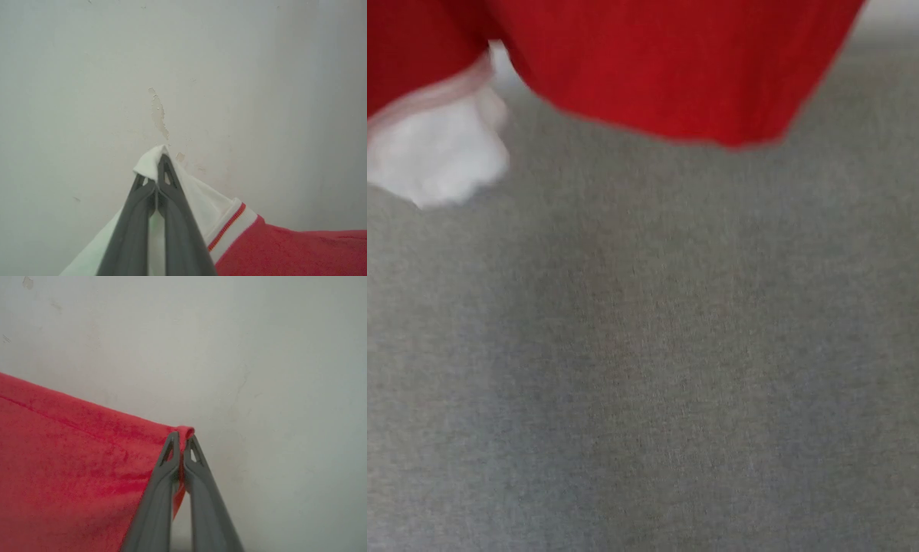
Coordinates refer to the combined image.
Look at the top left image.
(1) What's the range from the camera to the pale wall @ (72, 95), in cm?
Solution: About 23.6 cm
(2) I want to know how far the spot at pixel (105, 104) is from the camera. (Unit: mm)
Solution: About 253 mm
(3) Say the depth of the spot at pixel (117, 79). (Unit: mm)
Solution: About 257 mm
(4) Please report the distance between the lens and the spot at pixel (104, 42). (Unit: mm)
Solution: About 248 mm
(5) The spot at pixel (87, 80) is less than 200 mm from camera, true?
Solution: No
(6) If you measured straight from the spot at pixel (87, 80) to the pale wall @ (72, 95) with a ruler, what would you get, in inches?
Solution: About 1.1 in
